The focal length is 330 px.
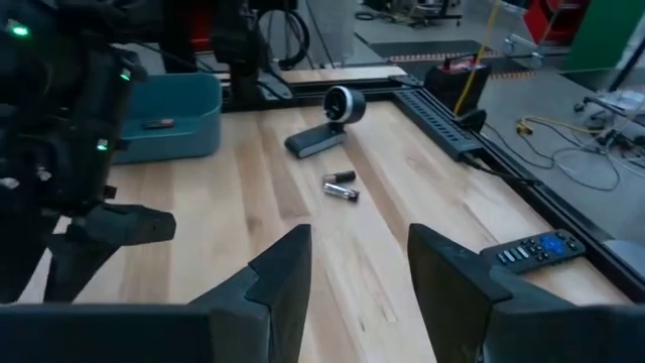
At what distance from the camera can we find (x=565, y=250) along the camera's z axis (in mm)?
392

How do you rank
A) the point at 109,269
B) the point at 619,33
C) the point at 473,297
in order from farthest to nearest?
the point at 619,33 > the point at 109,269 > the point at 473,297

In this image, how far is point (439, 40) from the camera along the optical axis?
3.992 meters

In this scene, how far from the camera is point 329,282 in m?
0.356

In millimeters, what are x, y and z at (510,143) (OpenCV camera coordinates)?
(1322, -287, 2340)

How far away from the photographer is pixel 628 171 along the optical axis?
7.170 ft

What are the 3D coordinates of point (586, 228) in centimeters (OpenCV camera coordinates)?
(34.2, 5.9, 42.6)

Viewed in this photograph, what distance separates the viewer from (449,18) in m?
4.715

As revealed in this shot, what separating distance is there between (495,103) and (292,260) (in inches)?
125.81

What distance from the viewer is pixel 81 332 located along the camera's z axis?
35 millimetres

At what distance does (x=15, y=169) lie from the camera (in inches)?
7.62

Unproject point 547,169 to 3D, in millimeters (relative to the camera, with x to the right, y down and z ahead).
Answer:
(1450, -89, 2127)

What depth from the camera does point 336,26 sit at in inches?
92.92

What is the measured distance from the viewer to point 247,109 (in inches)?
24.48

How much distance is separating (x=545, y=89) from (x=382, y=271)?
3587 millimetres

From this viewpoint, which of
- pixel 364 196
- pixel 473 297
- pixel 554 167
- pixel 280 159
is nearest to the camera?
pixel 473 297

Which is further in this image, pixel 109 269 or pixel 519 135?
pixel 519 135

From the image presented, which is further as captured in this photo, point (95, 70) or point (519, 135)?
point (519, 135)

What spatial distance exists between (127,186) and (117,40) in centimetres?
26.7

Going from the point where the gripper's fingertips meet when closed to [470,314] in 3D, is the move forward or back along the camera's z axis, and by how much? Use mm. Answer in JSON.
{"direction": "back", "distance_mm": 41}

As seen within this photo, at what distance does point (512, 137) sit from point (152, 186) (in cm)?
255.9

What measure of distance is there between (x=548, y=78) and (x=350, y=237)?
12.813 ft

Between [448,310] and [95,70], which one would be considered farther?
[95,70]

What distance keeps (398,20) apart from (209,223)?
16.182 feet

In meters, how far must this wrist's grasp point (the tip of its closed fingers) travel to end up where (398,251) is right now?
0.305

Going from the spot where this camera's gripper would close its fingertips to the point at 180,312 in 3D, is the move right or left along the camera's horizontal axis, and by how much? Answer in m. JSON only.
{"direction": "left", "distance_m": 0.026}

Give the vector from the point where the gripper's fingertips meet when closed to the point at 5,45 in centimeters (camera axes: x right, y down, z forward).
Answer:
(-17.6, -8.9, 5.7)
